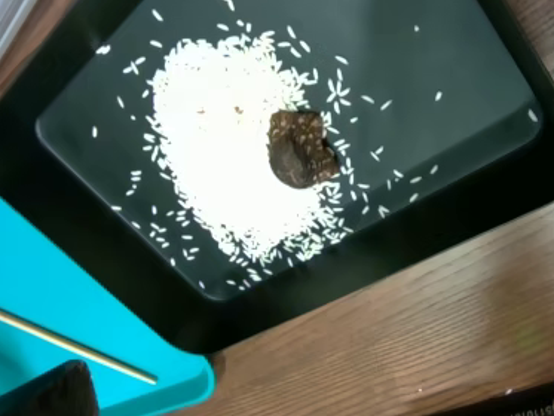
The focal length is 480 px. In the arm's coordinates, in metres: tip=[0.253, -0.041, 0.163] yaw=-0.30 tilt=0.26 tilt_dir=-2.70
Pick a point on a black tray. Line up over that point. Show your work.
Black tray: at (510, 156)
Spot straight below the gripper: (392, 87)
Offset right in the image ≈ 0.061 m
Offset up in the image ≈ -0.031 m
Image right, in the arm's axes = (cos(yaw), sin(yaw)) = (cos(-0.30), sin(-0.30)) = (0.955, -0.296)
Image up, in the arm's axes = (-sin(yaw), cos(yaw)) = (0.296, 0.955)
Move = offset right * image right + offset up * image up = 0.061 * (0.955, -0.296) + (-0.031) * (0.296, 0.955) = (0.049, -0.048) m
Goal = tip + move = (0.253, -0.041) + (0.049, -0.048) = (0.302, -0.089) m
Length of the move = sqrt(0.049^2 + (-0.048)^2) = 0.069 m
Lined up to begin with (within 0.02 m)? 0.069 >= 0.02, so no
